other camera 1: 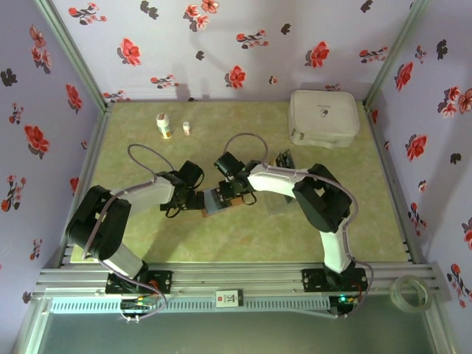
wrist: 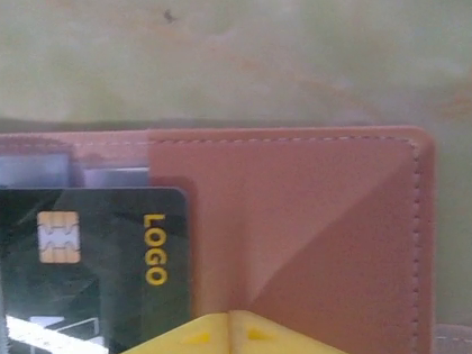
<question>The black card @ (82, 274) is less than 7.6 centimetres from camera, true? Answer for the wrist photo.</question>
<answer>No</answer>
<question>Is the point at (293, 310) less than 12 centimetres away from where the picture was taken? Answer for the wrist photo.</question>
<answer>Yes</answer>
